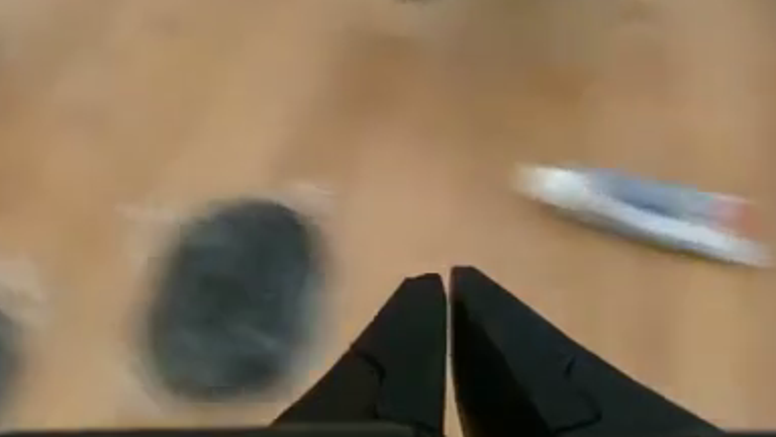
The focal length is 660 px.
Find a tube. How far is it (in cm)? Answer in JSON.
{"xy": [647, 211], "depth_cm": 30.0}
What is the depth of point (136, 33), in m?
0.391
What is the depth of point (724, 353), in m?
0.269
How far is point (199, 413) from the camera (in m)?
0.254
